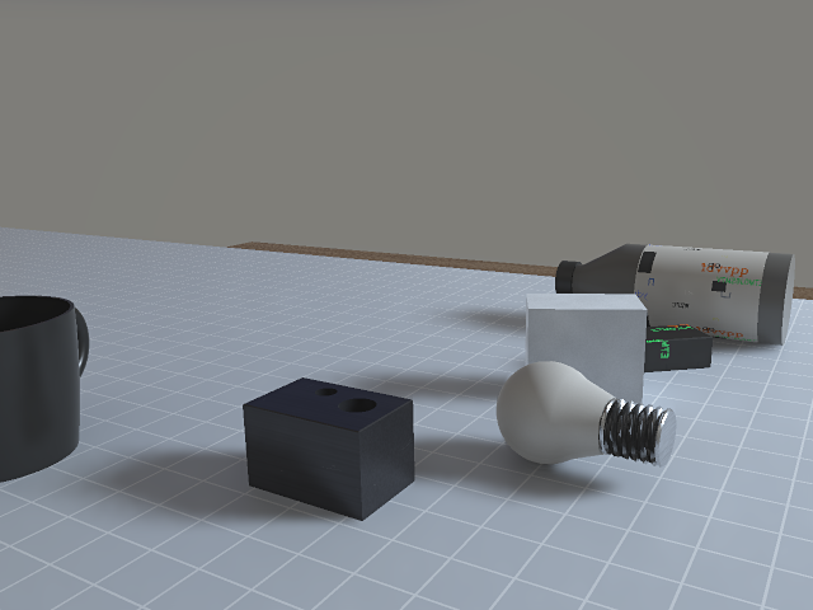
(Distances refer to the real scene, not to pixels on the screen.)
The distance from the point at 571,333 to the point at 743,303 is 16.0 cm.
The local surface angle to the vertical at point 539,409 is 23°.
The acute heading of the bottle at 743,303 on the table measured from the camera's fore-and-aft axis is 58°.
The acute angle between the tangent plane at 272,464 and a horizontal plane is 90°.
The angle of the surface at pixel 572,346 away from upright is 0°.
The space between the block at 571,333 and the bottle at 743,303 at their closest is 9.2 cm.
